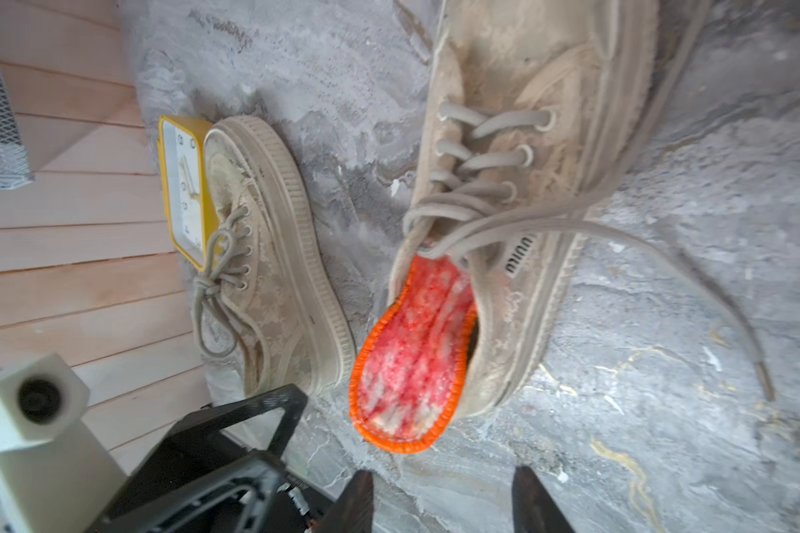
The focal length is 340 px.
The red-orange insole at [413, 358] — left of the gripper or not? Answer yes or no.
yes
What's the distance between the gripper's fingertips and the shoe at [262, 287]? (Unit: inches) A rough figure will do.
~10 in
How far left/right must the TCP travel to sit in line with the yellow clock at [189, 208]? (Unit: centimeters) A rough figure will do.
29 cm to the left
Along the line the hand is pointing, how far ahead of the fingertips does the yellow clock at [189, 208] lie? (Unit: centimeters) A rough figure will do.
~32 cm
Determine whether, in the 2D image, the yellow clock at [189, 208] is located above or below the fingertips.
above
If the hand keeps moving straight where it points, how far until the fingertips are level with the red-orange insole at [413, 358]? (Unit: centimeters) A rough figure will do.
~7 cm
